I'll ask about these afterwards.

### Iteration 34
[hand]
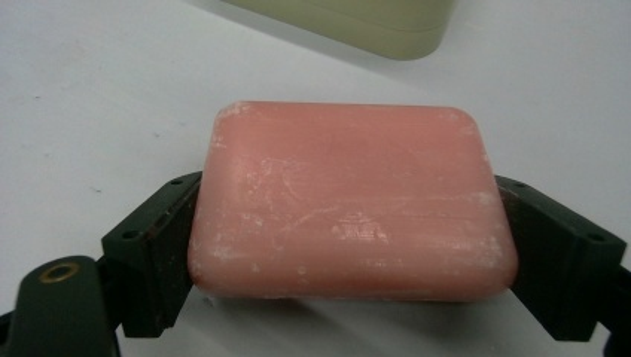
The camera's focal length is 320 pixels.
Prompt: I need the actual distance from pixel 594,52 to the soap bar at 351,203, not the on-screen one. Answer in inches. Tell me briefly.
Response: That's roughly 6.2 inches.

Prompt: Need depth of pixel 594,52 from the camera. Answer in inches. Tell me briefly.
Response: 5.8 inches from the camera.

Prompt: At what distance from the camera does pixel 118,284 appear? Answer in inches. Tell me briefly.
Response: It's about 2.4 inches away.

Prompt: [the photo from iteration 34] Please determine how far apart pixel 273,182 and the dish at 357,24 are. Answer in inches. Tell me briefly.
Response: About 3.7 inches, straight-line.

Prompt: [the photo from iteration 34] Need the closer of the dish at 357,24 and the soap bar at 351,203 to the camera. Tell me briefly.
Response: The soap bar is the nearer one.


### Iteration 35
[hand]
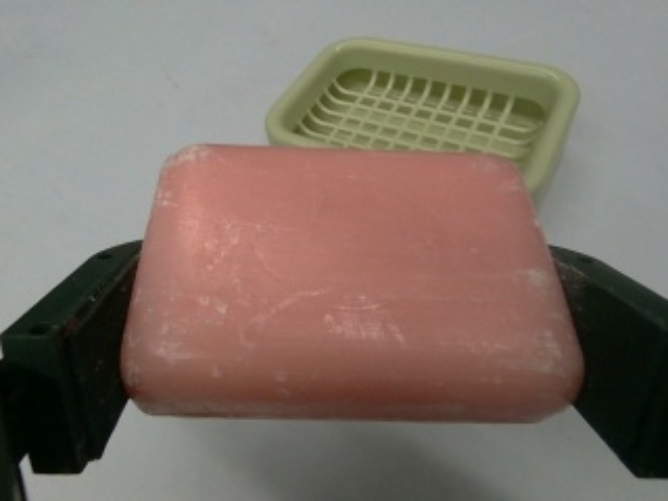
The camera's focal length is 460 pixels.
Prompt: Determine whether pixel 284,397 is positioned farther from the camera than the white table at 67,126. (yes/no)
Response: No.


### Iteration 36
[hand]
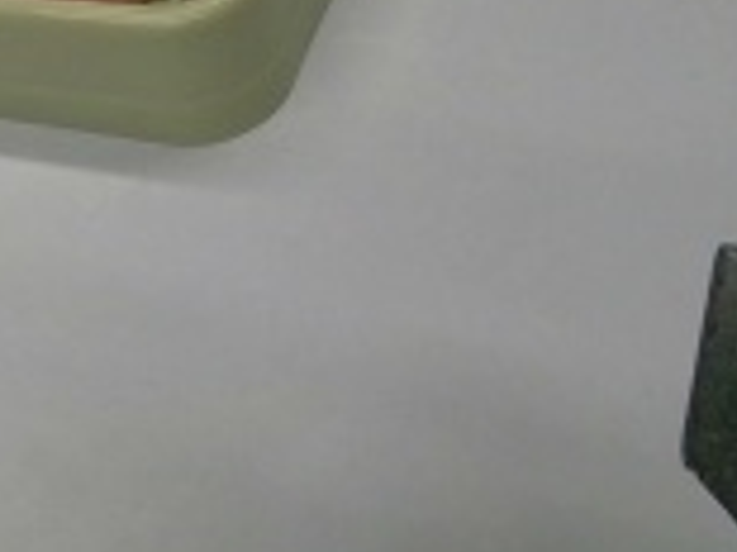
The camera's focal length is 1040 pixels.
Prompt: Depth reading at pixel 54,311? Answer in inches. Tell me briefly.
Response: Roughly 8.0 inches from the viewpoint.

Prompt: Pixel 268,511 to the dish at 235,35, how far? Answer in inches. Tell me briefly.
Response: 3.8 inches or so.

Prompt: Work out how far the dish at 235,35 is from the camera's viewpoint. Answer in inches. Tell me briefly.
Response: It's roughly 8.2 inches from the lens.

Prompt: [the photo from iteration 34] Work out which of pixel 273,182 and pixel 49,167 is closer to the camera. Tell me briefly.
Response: Pixel 273,182, it seems.

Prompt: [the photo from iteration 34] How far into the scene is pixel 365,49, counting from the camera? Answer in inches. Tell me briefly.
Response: 5.6 inches.

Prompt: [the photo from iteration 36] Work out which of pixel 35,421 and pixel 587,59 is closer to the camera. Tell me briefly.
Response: Should be pixel 35,421.

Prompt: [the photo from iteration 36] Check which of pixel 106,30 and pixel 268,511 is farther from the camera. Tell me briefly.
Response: Pixel 106,30 is further.

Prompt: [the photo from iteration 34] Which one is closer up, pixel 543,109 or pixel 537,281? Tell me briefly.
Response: Pixel 537,281, by the look of it.

